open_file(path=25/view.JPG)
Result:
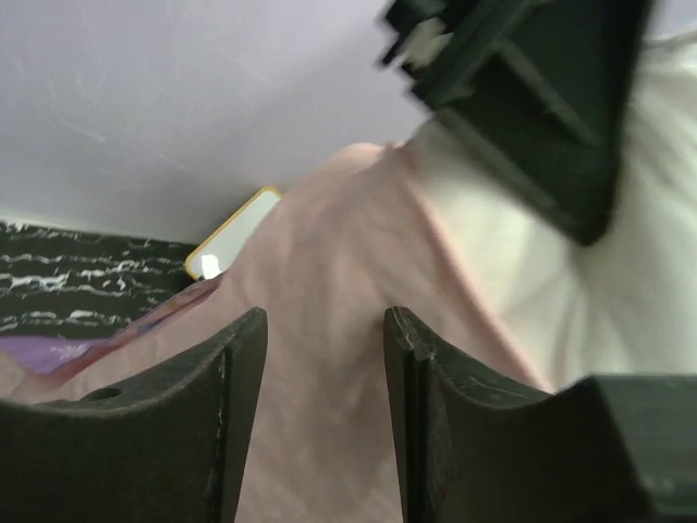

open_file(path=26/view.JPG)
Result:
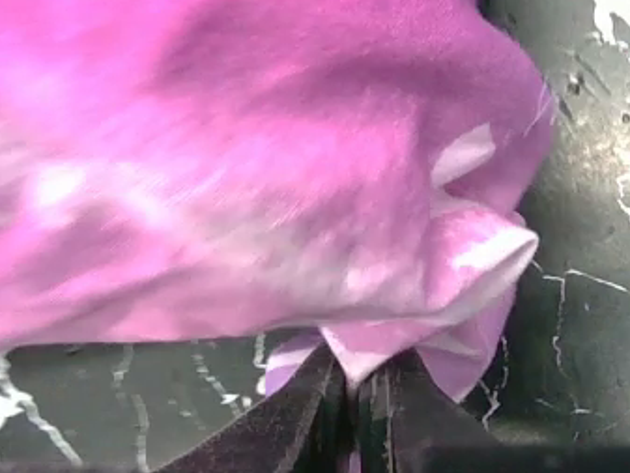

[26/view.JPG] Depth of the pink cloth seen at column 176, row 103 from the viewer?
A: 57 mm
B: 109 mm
B
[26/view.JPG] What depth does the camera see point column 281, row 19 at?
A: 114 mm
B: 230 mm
A
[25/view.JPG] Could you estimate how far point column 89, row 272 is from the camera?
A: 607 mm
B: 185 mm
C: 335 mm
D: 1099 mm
A
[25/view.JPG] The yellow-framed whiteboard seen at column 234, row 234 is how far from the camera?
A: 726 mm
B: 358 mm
A
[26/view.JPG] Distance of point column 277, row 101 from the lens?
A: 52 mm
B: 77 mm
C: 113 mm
C
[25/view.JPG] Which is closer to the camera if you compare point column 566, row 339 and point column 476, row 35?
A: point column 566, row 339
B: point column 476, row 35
B
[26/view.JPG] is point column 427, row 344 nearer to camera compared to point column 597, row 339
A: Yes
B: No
A
